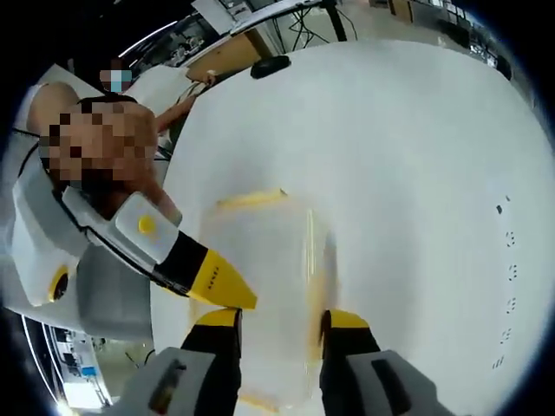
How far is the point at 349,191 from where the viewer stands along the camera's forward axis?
18.8cm

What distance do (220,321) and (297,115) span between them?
279 mm

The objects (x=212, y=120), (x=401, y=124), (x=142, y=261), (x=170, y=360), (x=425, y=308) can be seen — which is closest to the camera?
(x=170, y=360)

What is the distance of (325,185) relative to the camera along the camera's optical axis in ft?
0.659

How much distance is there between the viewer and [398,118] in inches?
7.14

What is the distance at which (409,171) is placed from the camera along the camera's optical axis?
0.163m

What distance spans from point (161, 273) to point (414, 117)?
314 mm

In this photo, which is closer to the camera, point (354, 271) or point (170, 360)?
point (170, 360)

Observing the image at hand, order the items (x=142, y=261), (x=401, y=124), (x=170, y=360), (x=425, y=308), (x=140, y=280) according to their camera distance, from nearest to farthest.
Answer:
(x=170, y=360), (x=142, y=261), (x=425, y=308), (x=401, y=124), (x=140, y=280)

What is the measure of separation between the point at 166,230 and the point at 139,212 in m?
0.015

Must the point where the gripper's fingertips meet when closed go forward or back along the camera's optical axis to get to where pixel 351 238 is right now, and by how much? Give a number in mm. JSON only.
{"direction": "forward", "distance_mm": 47}

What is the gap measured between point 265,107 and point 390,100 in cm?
21.5

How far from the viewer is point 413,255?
5.65 inches

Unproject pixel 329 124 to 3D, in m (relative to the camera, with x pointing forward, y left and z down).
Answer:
(0.222, -0.070, -0.137)

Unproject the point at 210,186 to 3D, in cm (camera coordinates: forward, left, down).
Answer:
(27.9, 11.2, -5.8)

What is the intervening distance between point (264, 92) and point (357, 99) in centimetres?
19.0

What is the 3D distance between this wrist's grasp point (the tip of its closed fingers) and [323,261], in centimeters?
6.3

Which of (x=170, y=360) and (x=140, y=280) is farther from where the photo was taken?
(x=140, y=280)

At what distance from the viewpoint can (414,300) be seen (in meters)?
0.131

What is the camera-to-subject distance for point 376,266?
6.18 inches

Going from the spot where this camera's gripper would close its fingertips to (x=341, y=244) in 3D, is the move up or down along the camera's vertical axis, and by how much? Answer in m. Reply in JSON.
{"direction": "up", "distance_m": 0.032}

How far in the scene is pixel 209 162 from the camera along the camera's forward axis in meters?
0.300

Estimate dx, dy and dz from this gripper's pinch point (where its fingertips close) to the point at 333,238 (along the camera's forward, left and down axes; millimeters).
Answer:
(55, -45, -38)

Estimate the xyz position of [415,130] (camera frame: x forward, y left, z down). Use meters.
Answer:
(0.168, -0.181, -0.121)

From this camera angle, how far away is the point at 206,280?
0.081m

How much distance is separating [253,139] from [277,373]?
0.331m

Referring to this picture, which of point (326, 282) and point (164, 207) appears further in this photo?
point (326, 282)
